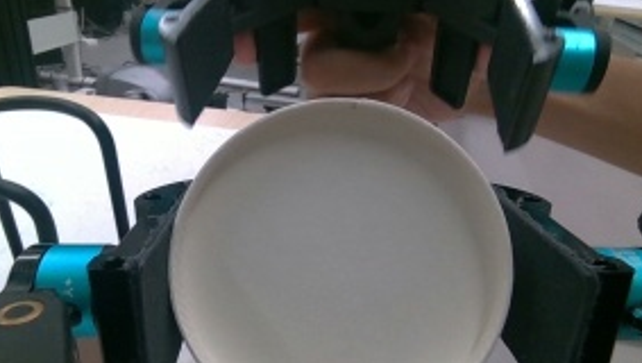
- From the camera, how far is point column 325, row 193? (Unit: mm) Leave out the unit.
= 82
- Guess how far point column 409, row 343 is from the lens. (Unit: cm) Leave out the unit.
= 7.8
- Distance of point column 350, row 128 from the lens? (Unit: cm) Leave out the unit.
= 8.5
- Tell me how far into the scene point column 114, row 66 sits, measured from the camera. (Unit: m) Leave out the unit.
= 2.888
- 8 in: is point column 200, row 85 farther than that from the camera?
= no
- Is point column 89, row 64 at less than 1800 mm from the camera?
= no
